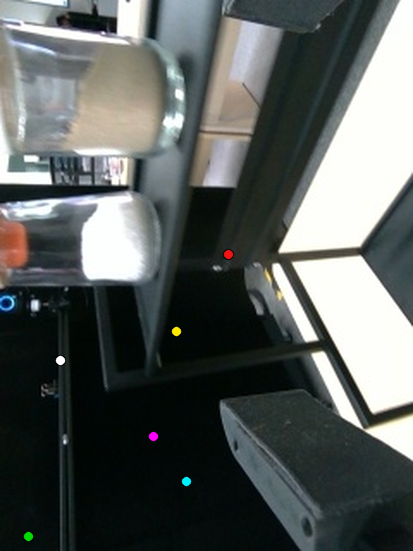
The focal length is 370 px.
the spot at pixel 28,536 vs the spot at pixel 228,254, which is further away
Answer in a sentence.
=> The spot at pixel 28,536 is deeper.
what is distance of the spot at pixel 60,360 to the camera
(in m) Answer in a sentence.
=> That's 1.4 m.
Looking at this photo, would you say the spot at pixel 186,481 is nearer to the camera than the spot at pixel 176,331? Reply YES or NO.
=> YES.
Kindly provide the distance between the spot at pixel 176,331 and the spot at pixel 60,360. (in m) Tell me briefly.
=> Best guess: 0.4 m.
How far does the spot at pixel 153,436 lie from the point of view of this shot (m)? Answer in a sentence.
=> Its depth is about 1.3 m.
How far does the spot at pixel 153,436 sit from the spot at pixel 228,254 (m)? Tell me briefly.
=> Close to 1.0 m.
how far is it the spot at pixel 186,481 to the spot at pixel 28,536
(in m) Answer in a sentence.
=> I'd say 0.5 m.
